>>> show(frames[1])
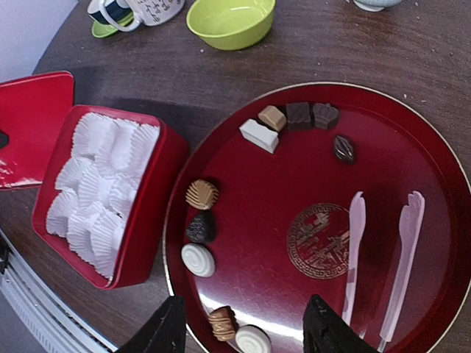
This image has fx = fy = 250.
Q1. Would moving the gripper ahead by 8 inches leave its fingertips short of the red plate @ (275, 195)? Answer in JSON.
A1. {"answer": false}

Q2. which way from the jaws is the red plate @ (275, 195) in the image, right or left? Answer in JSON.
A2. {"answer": "right"}

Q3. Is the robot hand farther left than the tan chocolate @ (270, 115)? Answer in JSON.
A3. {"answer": true}

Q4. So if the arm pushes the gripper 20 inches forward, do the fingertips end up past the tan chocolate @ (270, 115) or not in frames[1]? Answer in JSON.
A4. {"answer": true}

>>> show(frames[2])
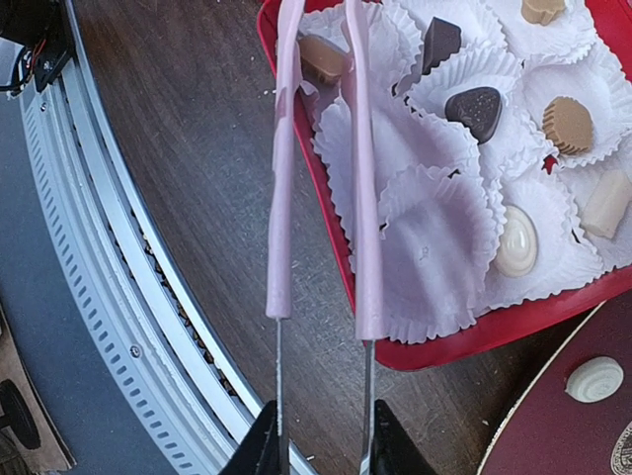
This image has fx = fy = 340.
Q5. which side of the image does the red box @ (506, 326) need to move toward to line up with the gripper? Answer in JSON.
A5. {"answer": "left"}

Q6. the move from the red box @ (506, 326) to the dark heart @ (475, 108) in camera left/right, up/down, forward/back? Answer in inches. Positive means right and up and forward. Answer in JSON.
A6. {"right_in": -0.1, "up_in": 4.0, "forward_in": 0.9}

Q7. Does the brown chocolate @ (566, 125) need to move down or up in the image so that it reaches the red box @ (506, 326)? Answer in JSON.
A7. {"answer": "down"}

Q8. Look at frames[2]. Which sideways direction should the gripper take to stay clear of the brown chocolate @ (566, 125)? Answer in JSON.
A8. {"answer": "left"}

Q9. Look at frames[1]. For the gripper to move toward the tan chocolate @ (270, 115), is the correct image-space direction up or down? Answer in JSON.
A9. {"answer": "up"}

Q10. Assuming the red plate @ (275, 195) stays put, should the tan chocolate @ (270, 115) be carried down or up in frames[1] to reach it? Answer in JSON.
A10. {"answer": "down"}

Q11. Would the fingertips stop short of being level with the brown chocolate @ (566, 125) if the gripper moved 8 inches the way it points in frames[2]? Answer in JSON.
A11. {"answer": false}

